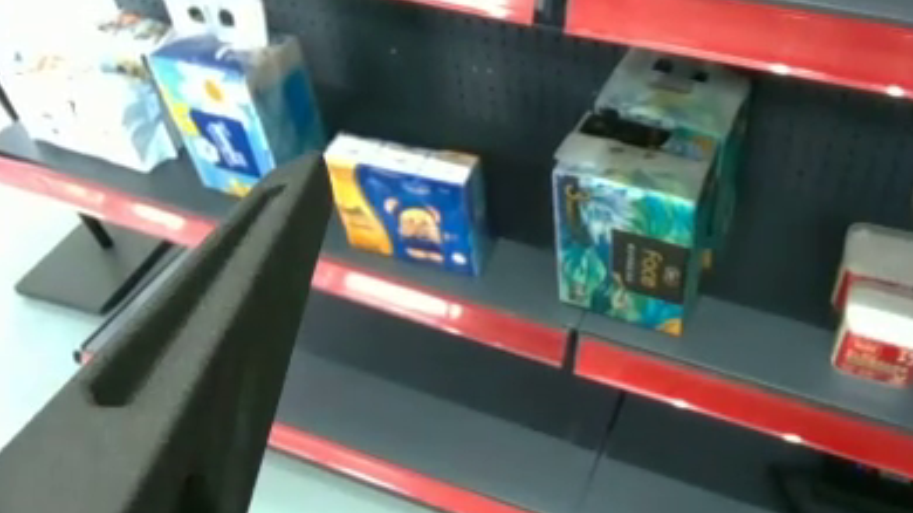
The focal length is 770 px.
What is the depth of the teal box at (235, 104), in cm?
85.4
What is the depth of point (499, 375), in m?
1.146
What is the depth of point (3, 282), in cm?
143.3
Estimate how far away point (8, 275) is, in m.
1.447
